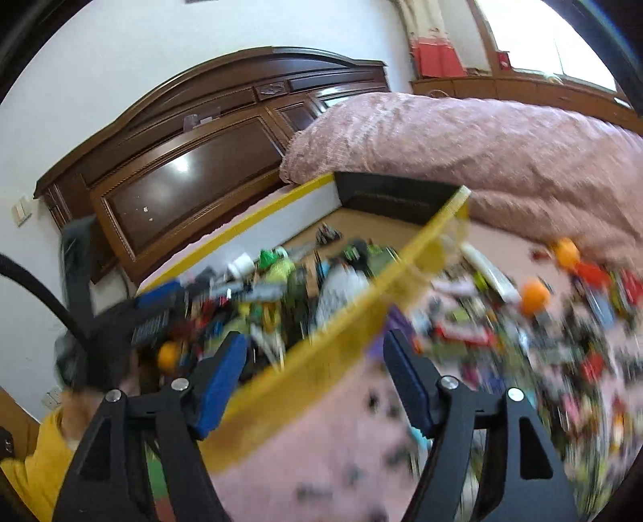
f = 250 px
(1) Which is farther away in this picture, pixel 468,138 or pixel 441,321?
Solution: pixel 468,138
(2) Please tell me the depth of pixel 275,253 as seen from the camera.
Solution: approximately 0.430 m
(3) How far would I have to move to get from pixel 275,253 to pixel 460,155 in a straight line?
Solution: approximately 0.406 m
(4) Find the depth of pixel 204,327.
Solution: approximately 0.241 m
